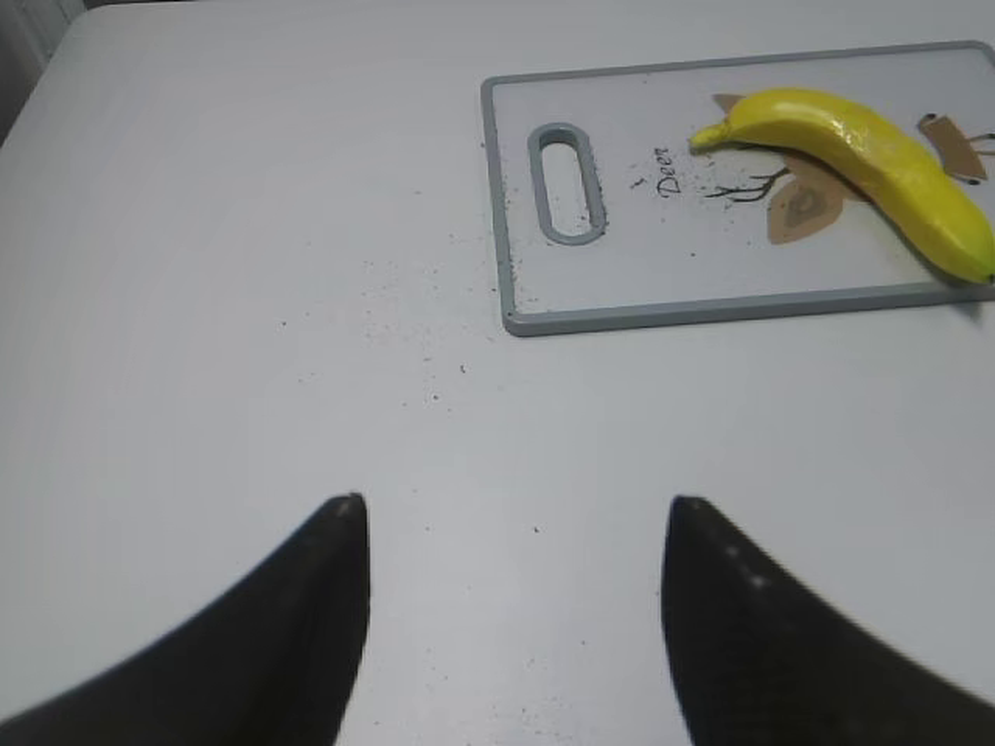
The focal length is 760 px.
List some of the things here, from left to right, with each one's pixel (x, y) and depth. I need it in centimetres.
1. white cutting board: [670, 250], 43.8 cm
2. yellow banana: [888, 165], 43.3 cm

